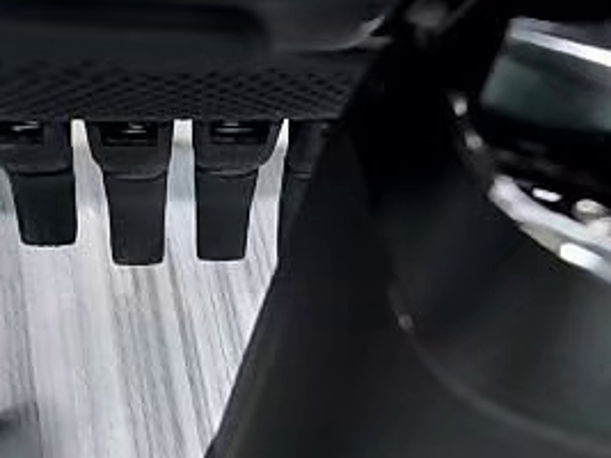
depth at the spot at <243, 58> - 0.070 meters
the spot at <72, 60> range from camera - 0.067 meters
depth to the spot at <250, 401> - 0.080 meters
